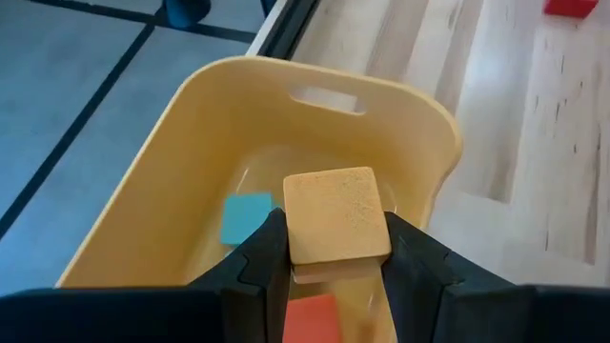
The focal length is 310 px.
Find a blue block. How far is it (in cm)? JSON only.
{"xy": [249, 208], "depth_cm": 17.5}
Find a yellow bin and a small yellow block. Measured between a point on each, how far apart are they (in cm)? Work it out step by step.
Yellow bin: at (238, 136), depth ~ 20.3 cm
Small yellow block: at (337, 227), depth ~ 8.9 cm
Offset in the image plane ~ 6.7 cm
Depth offset = 20.3 - 8.9 = 11.4 cm
Straight-line distance = sqrt(offset in the image plane**2 + depth offset**2) = sqrt(6.7**2 + 11.4**2) = 13.2 cm
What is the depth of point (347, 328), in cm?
17.1
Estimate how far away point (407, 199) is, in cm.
18.5
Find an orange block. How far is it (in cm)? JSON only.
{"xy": [312, 325], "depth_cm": 14.6}
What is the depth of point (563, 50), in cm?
22.6
